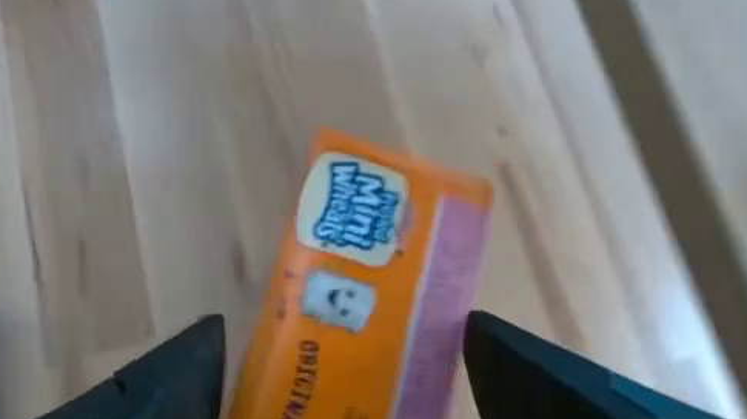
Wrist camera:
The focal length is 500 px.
How do I get my jaws over to the toppled orange cereal box seen at x=342, y=393? Need all three directions. No need to be exact. Reply in plain English.
=> The toppled orange cereal box seen at x=342, y=393 is 0 cm left, 0 cm down and 2 cm back.
